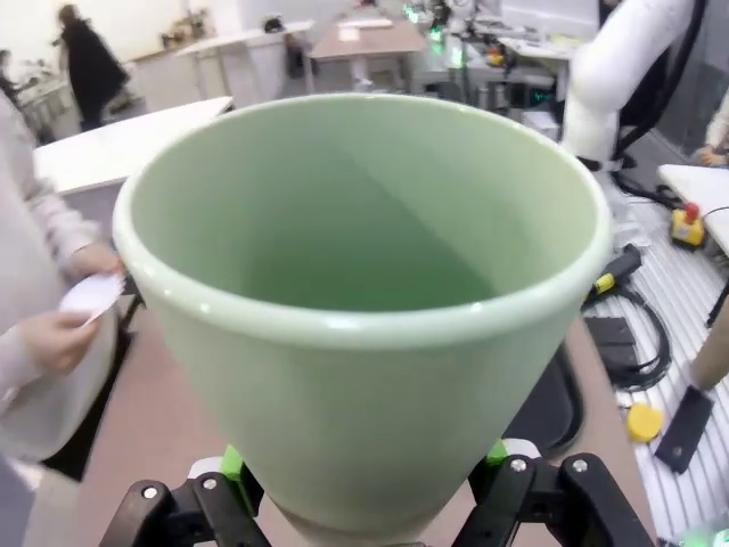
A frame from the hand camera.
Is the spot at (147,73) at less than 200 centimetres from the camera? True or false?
false
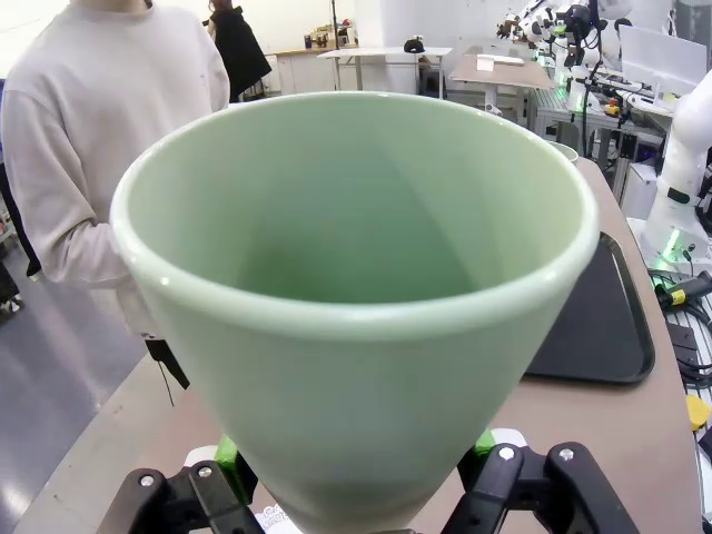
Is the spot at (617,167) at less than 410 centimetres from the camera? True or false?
true
